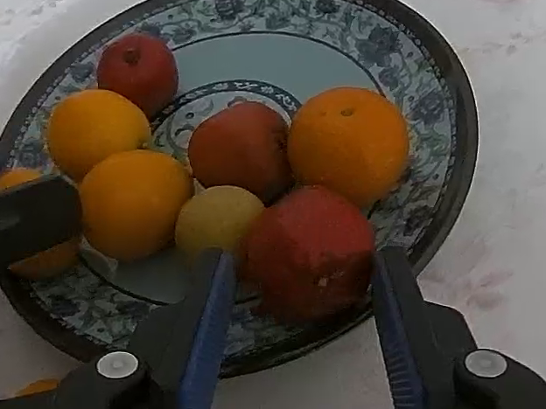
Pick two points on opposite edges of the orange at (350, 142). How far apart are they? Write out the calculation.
Real span ≈ 3.4 cm
Edges: (293, 120), (405, 164)
Span in the image = √((405 - 293)² + (164 - 120)²) = 120 px
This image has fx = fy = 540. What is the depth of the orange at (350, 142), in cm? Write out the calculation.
Depth = focal length · real span / span in the image = 540 · 3.4 / 120 = 15.3 cm
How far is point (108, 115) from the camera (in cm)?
16.7
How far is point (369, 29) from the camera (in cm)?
21.1
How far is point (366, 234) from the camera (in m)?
0.124
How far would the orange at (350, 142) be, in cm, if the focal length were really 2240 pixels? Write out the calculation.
Depth = focal length · real span / span in the image = 2240 · 3.4 / 120 = 63.5 cm
